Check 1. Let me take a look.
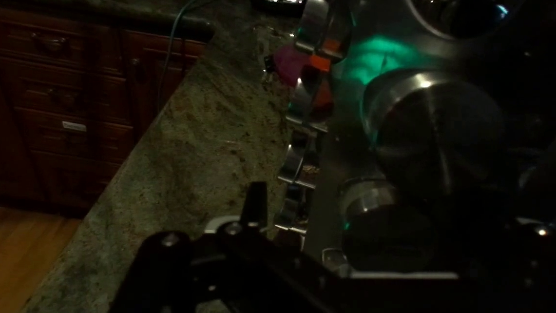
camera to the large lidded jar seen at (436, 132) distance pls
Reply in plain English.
Close to 11.8 centimeters.
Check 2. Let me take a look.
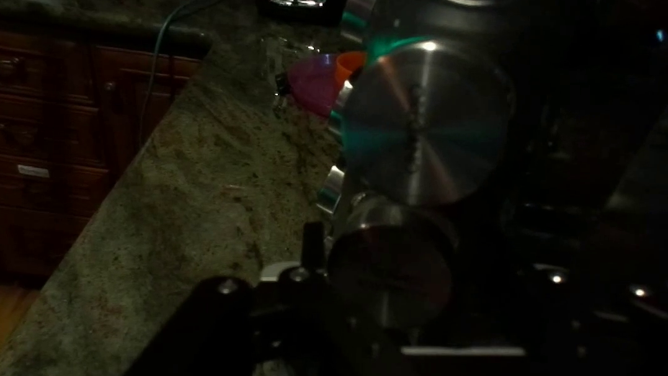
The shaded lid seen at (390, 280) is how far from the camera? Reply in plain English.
About 13.4 centimeters from the camera.
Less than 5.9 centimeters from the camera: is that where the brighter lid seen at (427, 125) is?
No.
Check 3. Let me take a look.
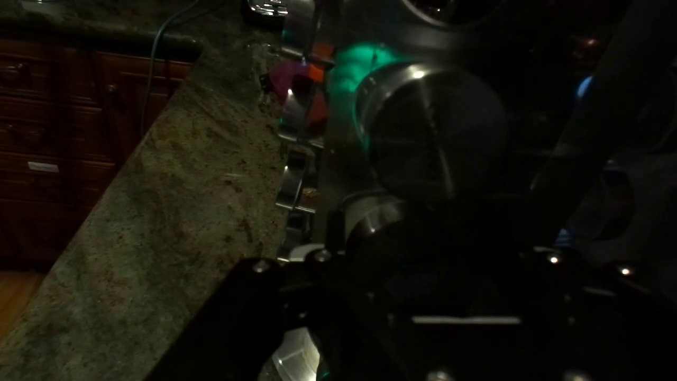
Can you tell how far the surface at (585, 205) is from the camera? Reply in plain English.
It's about 20.3 centimeters away.
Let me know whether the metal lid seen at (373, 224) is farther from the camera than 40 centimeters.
No.
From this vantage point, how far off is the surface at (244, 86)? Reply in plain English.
Its depth is about 66.7 centimeters.
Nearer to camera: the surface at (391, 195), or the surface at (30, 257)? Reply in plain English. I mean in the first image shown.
The surface at (391, 195), it seems.
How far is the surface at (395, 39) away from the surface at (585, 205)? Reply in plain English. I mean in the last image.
Somewhere around 14.6 centimeters.
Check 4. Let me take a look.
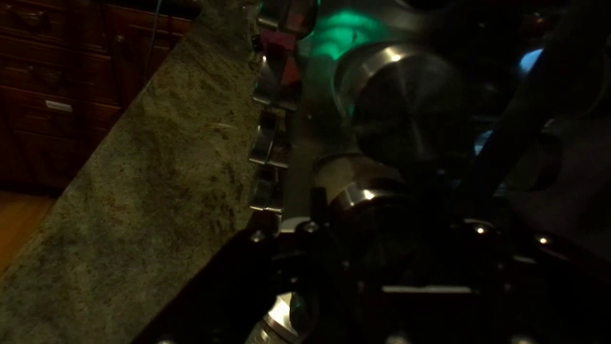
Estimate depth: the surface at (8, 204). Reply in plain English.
That's 134.3 centimeters.
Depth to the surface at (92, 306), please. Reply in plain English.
Around 28.9 centimeters.
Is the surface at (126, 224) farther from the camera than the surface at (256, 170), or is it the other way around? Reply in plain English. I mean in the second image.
It's the surface at (256, 170).
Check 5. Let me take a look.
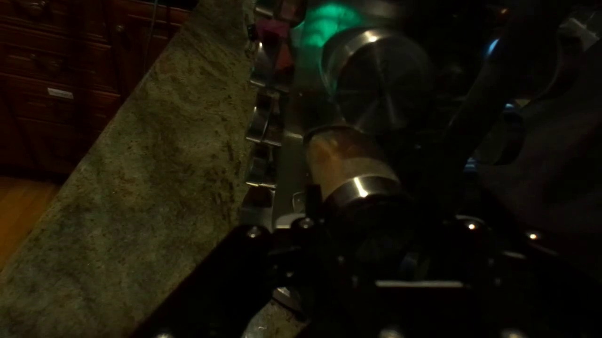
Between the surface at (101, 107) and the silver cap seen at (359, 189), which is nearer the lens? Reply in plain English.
The silver cap seen at (359, 189), it seems.
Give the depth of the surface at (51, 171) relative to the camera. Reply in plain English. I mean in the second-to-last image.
127.0 centimeters.
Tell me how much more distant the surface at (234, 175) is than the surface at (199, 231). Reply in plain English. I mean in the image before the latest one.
by 6.6 centimeters
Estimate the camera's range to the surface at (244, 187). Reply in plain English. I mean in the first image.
Looks like 43.7 centimeters.
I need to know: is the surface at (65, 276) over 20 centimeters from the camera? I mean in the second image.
Yes.
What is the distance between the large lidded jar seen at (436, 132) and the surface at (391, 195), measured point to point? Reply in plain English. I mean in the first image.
About 3.9 centimeters.
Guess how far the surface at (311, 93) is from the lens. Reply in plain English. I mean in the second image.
About 64.9 centimeters.
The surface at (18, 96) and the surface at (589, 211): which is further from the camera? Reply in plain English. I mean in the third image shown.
The surface at (18, 96) is the farther one.
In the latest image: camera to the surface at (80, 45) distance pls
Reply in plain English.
I'd say 95.8 centimeters.
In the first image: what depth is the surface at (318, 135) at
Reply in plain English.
Approximately 26.4 centimeters.
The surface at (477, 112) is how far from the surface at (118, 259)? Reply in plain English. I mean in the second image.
Around 34.9 centimeters, point to point.
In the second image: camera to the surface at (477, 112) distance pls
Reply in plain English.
That's 11.8 centimeters.
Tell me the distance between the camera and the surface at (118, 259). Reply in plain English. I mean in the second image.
37.7 centimeters or so.
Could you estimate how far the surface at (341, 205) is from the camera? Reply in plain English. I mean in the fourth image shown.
I'd estimate 15.0 centimeters.
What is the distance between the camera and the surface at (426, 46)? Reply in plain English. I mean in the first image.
The surface at (426, 46) sits about 12.7 centimeters away.
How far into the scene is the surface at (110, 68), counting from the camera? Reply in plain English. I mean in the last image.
Somewhere near 100.4 centimeters.
